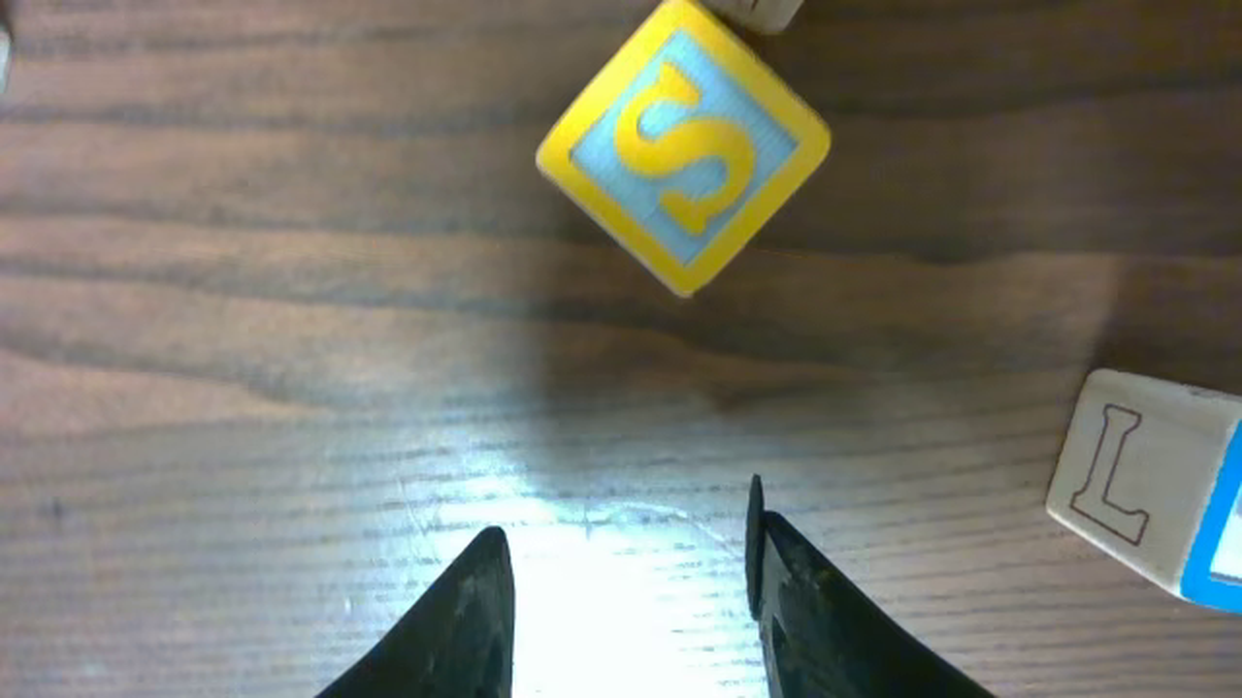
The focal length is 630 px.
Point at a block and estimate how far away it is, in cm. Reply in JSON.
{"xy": [684, 146], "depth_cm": 8.7}
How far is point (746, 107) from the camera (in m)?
0.086
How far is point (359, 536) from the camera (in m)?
0.128
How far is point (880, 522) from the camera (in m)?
0.124
